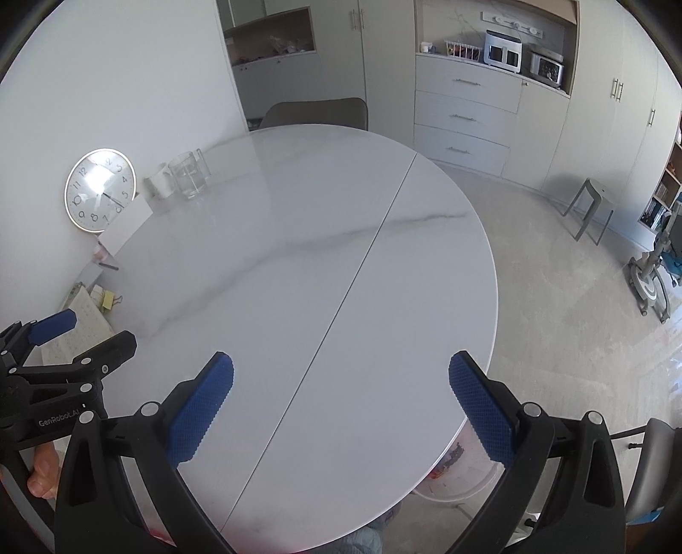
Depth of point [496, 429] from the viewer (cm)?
around 6.7 cm
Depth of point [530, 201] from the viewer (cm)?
around 163.0 cm
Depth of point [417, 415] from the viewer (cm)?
around 29.6 cm
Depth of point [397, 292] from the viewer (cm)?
around 40.8 cm
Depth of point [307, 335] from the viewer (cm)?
around 38.0 cm
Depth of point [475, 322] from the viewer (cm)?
around 36.1 cm
